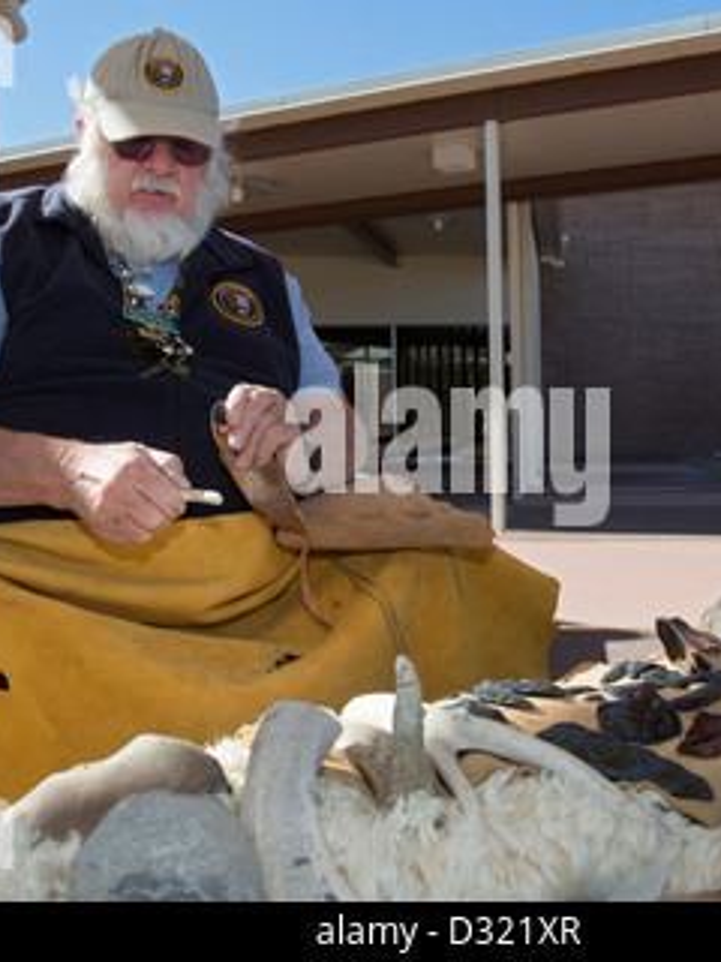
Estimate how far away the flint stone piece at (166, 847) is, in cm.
85.8
